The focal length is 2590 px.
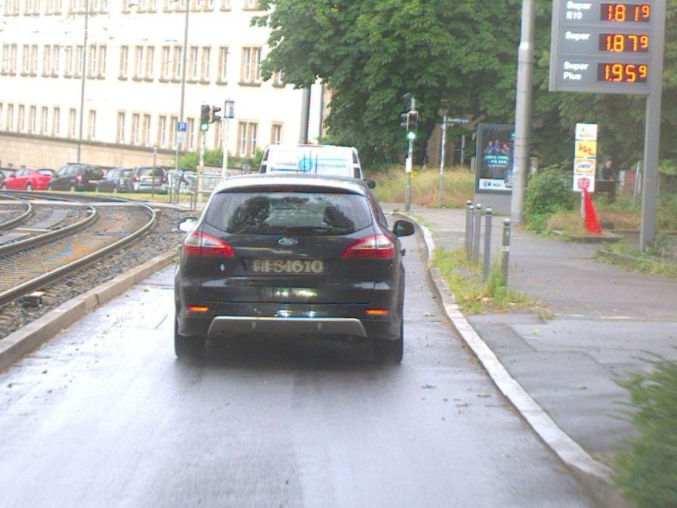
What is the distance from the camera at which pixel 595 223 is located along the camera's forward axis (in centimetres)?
5273

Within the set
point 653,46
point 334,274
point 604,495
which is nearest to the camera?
point 604,495

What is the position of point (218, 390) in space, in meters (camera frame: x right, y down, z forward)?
(-0.80, 0.91, 17.40)

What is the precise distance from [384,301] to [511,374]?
42.6 inches

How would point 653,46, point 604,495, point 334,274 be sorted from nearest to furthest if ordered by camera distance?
1. point 604,495
2. point 334,274
3. point 653,46

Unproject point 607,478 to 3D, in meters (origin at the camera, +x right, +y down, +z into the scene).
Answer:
(1.31, 1.08, 12.64)

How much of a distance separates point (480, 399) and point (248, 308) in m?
2.68

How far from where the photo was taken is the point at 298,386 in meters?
19.2

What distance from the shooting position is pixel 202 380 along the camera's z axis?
58.6 feet

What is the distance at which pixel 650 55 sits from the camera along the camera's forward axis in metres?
43.1

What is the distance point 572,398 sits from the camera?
17093 millimetres

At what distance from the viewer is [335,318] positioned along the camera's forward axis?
19.2 meters

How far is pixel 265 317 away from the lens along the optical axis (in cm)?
1915

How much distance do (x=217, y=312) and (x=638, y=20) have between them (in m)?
25.1

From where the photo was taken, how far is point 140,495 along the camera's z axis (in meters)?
11.9

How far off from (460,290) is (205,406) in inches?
585

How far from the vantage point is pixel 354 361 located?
19.6m

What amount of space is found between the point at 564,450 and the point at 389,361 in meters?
5.71

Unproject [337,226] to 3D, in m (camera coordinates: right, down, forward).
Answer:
(-0.01, -0.21, 19.22)

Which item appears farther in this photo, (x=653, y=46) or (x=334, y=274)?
(x=653, y=46)

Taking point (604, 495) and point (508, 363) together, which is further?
point (508, 363)

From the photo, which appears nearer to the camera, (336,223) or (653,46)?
(336,223)

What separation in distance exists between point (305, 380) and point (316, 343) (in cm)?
95
